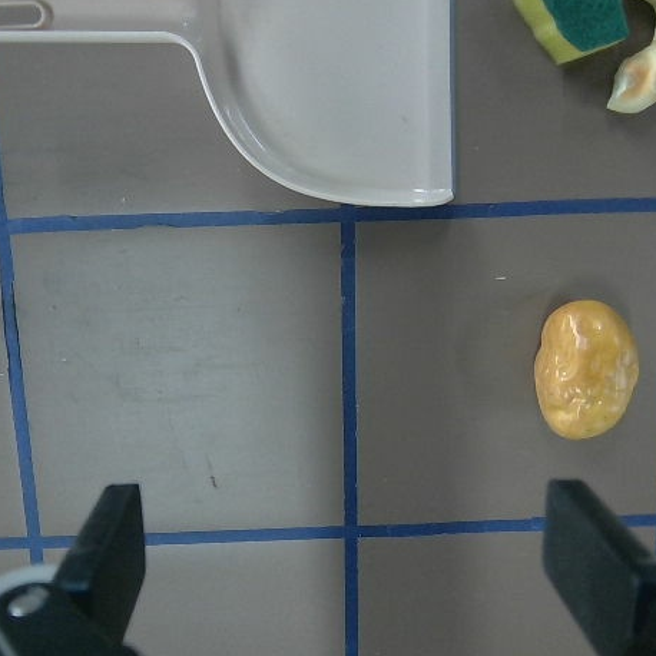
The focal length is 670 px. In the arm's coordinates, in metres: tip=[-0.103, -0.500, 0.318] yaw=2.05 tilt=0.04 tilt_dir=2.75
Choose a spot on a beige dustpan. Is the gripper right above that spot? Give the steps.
Beige dustpan: at (327, 83)
Where the gripper would land: (307, 299)
Offset right in the picture ≈ 0.014 m
Offset up in the picture ≈ 0.145 m
Picture right, in the arm's axes = (cos(yaw), sin(yaw)) = (cos(2.05), sin(2.05)) = (-0.461, 0.887)
Picture up, in the arm's axes = (-sin(yaw), cos(yaw)) = (-0.887, -0.461)
Move = offset right * picture right + offset up * picture up = 0.014 * (-0.461, 0.887) + 0.145 * (-0.887, -0.461) = (-0.135, -0.054) m
New position = tip + move = (-0.103, -0.500) + (-0.135, -0.054) = (-0.238, -0.554) m
Distance to move = sqrt((-0.135)^2 + (-0.054)^2) = 0.145 m
Lined up (within 0.02 m)? 0.145 >= 0.02, so no
